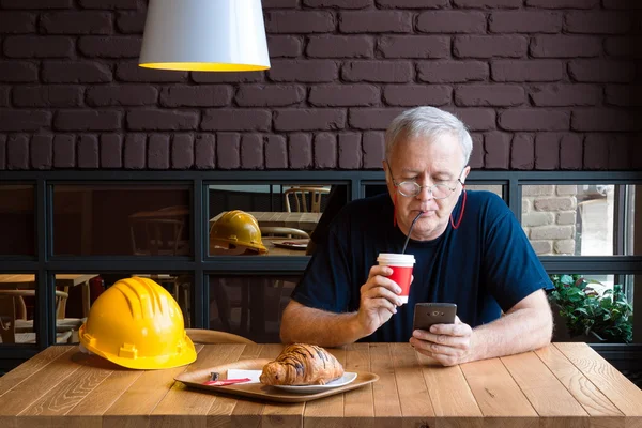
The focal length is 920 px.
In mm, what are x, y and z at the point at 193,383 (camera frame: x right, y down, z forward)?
(-295, 391, 2119)

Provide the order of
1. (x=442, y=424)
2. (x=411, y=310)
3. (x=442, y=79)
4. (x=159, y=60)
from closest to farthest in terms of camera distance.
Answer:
(x=442, y=424)
(x=159, y=60)
(x=411, y=310)
(x=442, y=79)

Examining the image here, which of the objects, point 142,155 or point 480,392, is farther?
point 142,155

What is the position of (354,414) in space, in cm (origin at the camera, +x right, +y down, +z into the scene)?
(7, 42, 193)

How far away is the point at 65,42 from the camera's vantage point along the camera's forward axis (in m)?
3.45

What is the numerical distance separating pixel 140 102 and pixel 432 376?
174 centimetres

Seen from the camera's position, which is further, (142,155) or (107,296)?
(142,155)

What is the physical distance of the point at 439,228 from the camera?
271 centimetres

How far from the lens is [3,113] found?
346 centimetres

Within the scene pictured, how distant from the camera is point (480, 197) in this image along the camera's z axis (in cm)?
284

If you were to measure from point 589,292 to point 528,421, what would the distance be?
180 centimetres

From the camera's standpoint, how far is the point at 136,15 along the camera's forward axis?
3.43 m

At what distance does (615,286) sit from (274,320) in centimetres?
135

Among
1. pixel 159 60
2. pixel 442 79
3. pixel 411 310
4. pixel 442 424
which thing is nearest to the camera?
pixel 442 424

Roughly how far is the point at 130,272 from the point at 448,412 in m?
1.95

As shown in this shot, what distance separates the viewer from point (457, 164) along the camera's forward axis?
2619 mm

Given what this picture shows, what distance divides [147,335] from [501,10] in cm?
187

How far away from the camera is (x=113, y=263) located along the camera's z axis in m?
3.55

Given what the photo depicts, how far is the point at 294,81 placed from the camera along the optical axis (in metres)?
3.43

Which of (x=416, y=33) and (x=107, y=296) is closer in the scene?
(x=107, y=296)

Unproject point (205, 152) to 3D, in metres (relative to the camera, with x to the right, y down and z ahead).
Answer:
(-0.43, -0.23, 3.44)

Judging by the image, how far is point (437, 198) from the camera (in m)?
2.61

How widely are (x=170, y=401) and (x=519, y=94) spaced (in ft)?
6.44
